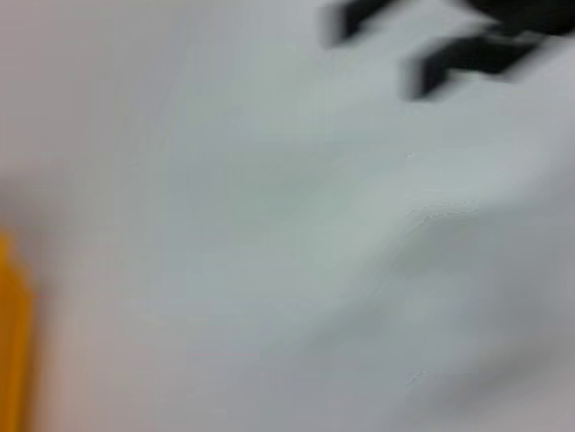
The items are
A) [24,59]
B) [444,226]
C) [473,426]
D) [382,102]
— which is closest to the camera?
[473,426]

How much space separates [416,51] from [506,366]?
212 mm

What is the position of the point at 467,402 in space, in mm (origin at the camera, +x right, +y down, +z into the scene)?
(83, 87, 329)

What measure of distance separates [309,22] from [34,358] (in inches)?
11.18

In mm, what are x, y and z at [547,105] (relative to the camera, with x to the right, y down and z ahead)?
(149, -64, 409)

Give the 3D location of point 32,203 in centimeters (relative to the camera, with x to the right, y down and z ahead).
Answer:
(-16.7, -0.8, 44.8)

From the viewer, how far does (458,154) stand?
0.403 meters

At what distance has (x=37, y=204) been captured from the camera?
0.447m

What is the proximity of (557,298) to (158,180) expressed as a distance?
0.783 ft

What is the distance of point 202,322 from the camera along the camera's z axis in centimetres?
37.8

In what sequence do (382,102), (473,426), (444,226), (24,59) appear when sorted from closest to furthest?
(473,426)
(444,226)
(382,102)
(24,59)

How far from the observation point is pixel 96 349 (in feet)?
1.257

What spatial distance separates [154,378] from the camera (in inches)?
14.44

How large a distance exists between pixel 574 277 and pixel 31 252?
309 mm

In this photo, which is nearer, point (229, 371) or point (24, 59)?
point (229, 371)

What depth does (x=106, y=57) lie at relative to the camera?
50.7 cm

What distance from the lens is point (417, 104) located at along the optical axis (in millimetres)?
428

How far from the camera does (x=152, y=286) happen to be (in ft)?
1.301

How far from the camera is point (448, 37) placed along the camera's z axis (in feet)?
1.485

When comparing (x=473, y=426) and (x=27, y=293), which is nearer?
(x=473, y=426)

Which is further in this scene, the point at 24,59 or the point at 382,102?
the point at 24,59

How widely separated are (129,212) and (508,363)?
23.3cm

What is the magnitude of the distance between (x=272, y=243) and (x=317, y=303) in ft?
0.153
